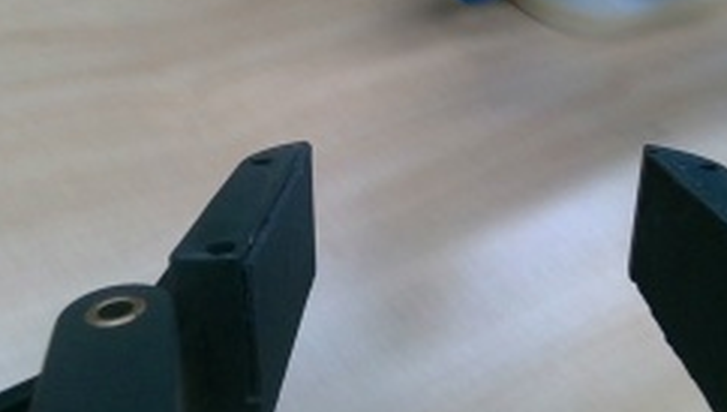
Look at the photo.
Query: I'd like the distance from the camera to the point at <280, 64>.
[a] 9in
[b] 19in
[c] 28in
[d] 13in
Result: a
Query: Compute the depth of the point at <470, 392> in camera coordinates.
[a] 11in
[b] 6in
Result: b
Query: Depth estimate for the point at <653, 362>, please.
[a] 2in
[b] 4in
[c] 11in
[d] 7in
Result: d
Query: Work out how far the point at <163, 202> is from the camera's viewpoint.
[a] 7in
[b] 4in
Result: a
